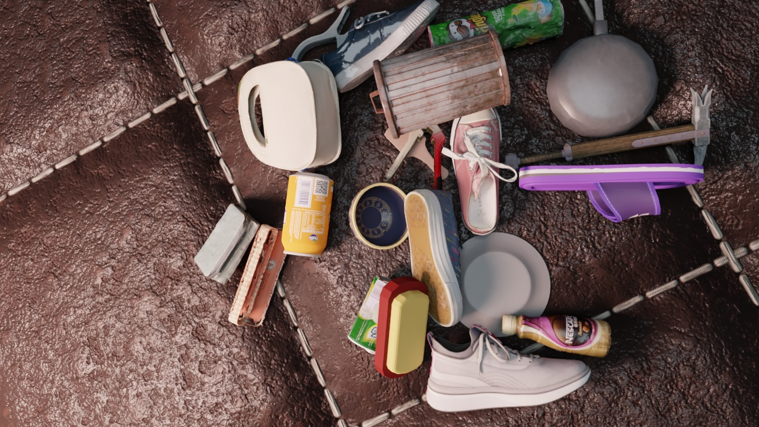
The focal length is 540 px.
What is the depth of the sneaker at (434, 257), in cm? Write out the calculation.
Opposite edges: (427, 189), (443, 326)
Physical size across the view: about 23.4 cm
Size in pixels = sqrt((443 - 427)^2 + (326 - 189)^2) = 138 px
Distance = focal length * physical size / size in pixels = 540 * 23.4 / 138 = 91.6 cm
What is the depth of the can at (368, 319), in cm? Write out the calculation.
Opposite edges: (381, 276), (366, 351)
Physical size across the view: about 13.1 cm
Size in pixels = sqrt((381 - 366)^2 + (351 - 276)^2) = 76 px
Distance = focal length * physical size / size in pixels = 540 * 13.1 / 76 = 93.1 cm
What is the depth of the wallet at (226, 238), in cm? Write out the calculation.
Opposite edges: (248, 213), (206, 276)
Physical size across the view: about 13.6 cm
Size in pixels = sqrt((248 - 206)^2 + (276 - 213)^2) = 76 px
Distance = focal length * physical size / size in pixels = 540 * 13.6 / 76 = 96.6 cm
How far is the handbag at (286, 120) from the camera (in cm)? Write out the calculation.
Opposite edges: (290, 60), (290, 171)
Physical size across the view: about 19.5 cm
Size in pixels = 171 - 60 = 111 px
Distance = focal length * physical size / size in pixels = 540 * 19.5 / 111 = 94.9 cm
